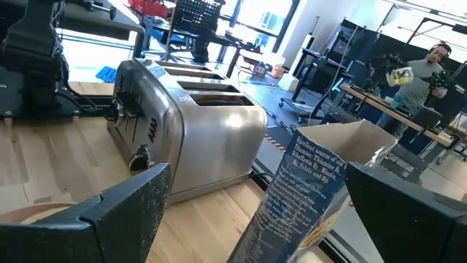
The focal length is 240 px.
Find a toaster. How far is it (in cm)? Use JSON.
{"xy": [189, 139], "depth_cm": 37.2}
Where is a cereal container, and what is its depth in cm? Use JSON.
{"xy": [303, 197], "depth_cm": 24.1}
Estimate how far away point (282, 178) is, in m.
0.25
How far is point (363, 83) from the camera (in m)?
3.12
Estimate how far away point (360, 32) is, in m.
3.22
